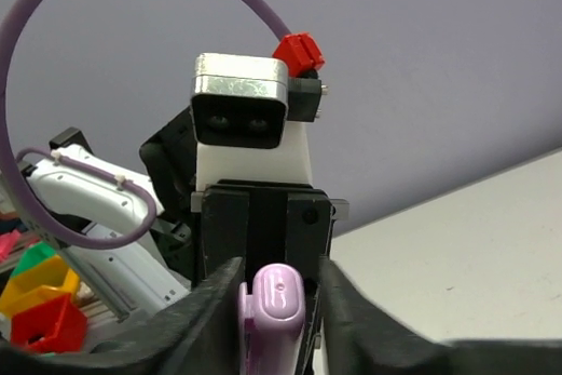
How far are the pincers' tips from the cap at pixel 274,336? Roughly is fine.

~4 centimeters

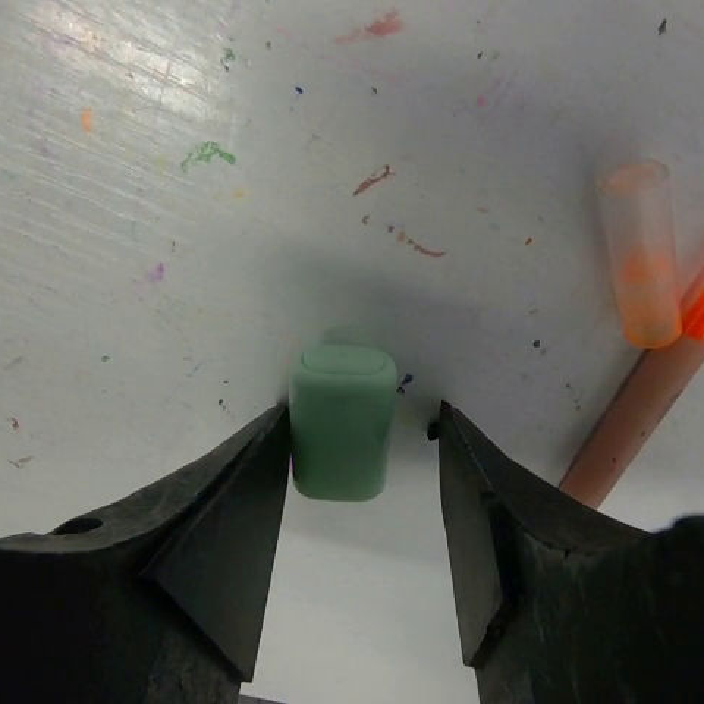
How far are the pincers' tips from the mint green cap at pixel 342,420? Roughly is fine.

~2 centimeters

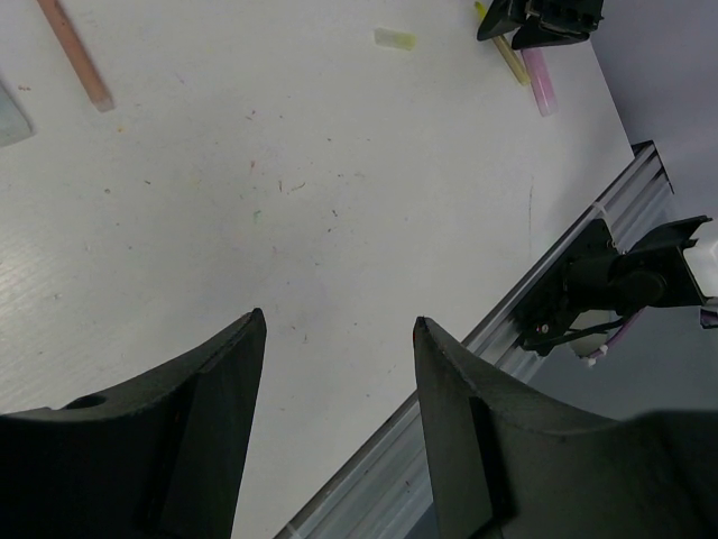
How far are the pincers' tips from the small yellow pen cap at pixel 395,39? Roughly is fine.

~36 centimeters

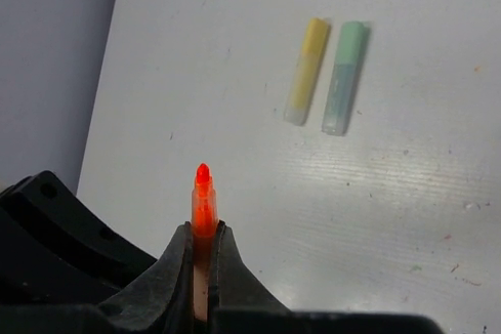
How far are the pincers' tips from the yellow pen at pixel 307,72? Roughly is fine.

~35 centimeters

